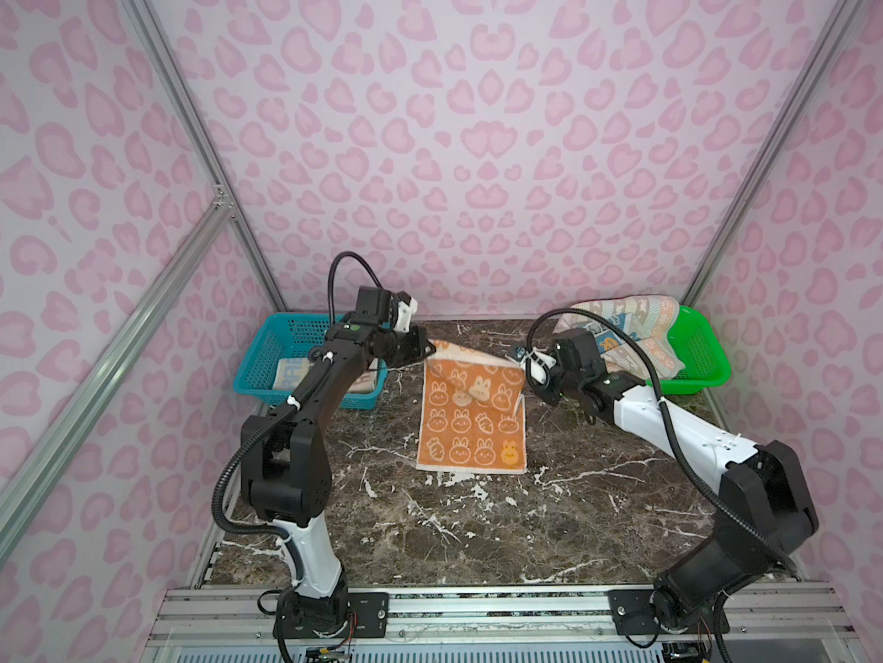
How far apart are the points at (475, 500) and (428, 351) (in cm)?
33.4
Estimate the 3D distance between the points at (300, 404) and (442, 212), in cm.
65.3
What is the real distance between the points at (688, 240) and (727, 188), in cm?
14.6
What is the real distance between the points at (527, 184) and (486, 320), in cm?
40.4
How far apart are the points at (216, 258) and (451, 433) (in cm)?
67.4
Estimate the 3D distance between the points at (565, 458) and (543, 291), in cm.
49.3
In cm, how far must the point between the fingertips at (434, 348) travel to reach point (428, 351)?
2.4
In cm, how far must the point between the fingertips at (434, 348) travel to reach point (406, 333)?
10.5
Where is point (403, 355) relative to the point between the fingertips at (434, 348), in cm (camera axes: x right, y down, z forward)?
-5.2, 1.4, -10.0
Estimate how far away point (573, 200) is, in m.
0.990
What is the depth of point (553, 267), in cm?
114.1
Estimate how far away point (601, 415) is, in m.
0.652
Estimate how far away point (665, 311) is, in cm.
111.8
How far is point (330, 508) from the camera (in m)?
0.879
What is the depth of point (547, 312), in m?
0.701
